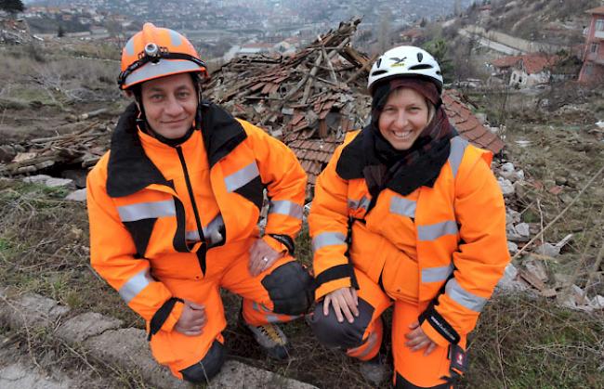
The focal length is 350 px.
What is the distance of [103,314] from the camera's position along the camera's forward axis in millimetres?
2715

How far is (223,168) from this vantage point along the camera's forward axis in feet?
6.77

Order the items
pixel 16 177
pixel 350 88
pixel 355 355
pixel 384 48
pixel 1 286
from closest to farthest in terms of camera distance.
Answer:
pixel 355 355 < pixel 1 286 < pixel 16 177 < pixel 350 88 < pixel 384 48

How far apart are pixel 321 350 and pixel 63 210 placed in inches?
131

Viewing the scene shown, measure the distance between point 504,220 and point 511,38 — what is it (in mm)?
72877

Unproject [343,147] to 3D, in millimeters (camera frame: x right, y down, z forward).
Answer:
(253, -289, 2146)

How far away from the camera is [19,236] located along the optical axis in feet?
11.5

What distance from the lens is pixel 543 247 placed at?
431cm

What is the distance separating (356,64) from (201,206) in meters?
8.94

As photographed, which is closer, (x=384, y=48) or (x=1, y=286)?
(x=1, y=286)

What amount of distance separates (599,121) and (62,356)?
18.4m

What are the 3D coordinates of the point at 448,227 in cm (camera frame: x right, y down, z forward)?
(78, 18, 187)

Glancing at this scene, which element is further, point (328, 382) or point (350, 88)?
point (350, 88)

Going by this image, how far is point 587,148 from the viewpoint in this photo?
9781 millimetres

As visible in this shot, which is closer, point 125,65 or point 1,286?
point 125,65

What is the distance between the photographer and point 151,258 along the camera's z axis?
82.4 inches

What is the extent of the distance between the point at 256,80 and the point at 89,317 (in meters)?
8.57

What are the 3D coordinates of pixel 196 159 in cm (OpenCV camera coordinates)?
(-61, -20, 204)

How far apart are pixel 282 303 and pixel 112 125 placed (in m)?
8.99

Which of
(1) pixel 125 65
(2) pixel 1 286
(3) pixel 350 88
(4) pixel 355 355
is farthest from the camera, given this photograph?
(3) pixel 350 88

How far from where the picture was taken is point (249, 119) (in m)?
9.05

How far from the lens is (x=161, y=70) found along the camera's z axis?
1.80 metres

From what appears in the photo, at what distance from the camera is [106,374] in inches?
89.8
